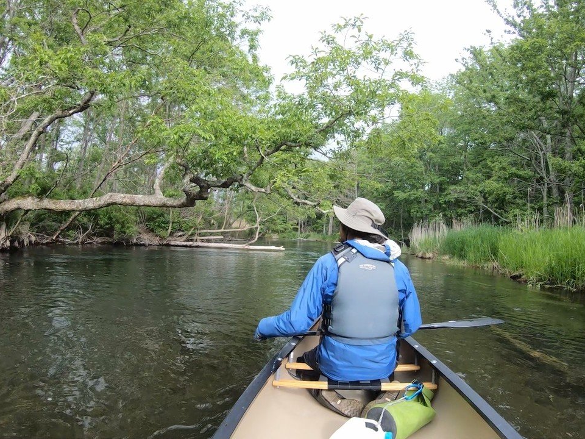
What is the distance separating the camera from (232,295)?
7957mm

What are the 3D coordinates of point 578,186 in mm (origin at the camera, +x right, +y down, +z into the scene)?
(12969, -1478, 16554)

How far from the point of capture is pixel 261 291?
8.49m

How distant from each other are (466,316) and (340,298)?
16.6 ft

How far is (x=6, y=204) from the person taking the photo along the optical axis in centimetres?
1234

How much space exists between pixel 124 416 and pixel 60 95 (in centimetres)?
1012

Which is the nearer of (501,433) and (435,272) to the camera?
(501,433)

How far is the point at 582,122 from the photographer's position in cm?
1484

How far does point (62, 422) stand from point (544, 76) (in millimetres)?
16142

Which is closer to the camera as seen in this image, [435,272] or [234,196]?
[435,272]

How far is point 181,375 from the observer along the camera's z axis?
152 inches

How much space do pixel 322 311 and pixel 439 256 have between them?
1777 centimetres

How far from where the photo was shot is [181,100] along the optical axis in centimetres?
1114

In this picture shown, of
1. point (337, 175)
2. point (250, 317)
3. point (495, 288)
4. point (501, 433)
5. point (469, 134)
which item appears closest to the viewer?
point (501, 433)

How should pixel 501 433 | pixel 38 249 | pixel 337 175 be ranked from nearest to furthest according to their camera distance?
pixel 501 433 < pixel 337 175 < pixel 38 249

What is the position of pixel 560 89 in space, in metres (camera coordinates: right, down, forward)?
(10.44, -5.03, 14.24)

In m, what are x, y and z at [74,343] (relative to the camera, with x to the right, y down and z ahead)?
(-2.62, 1.49, 4.69)

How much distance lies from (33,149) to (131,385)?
12.6 meters

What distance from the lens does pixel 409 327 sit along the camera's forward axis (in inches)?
104

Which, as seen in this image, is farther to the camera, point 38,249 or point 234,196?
point 234,196

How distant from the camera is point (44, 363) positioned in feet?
13.4

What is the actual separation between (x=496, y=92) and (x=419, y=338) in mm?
16821

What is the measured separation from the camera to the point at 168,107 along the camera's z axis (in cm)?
1621
